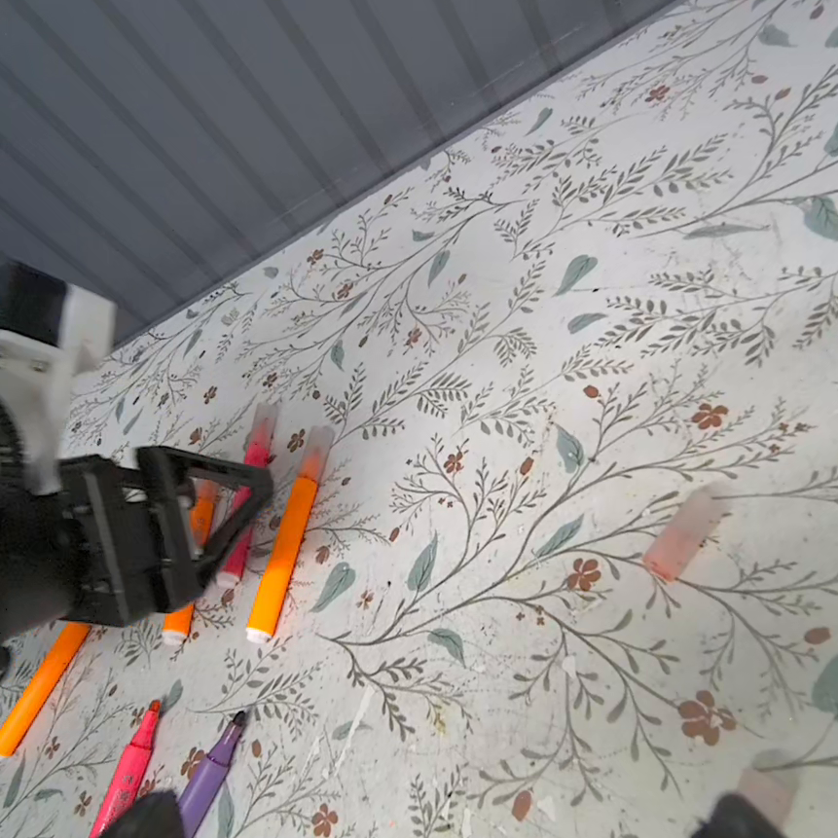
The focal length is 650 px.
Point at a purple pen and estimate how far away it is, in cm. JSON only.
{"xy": [205, 782], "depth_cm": 34.4}
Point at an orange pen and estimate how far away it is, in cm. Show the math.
Pixel: (276, 575)
Endpoints: (257, 642), (321, 428)
Apparent size = √((321 − 257)² + (642 − 428)²) = 223 px
Actual size ≈ 14.1 cm
Depth = focal length × actual size ÷ apparent size = 650 × 14.1 ÷ 223 = 41.1 cm
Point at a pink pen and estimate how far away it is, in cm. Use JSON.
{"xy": [134, 761], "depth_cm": 38.1}
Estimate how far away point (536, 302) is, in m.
0.40
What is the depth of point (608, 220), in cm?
40.2
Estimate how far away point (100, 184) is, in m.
0.62
